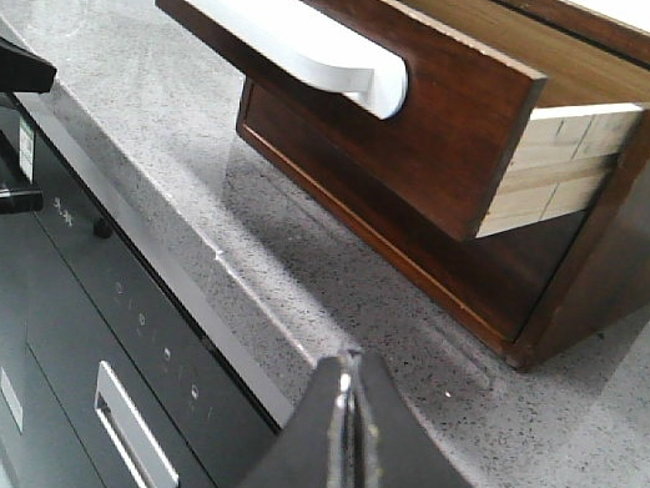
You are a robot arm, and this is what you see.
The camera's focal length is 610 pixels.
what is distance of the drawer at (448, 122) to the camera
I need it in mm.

Approx. 265 mm

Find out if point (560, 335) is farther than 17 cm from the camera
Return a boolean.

True

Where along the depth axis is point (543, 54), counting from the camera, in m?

Approx. 0.354 m

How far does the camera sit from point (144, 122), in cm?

Approx. 55.3 cm

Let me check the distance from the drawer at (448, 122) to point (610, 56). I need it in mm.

Approx. 122 mm

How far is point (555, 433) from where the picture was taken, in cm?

Approx. 35.3 cm

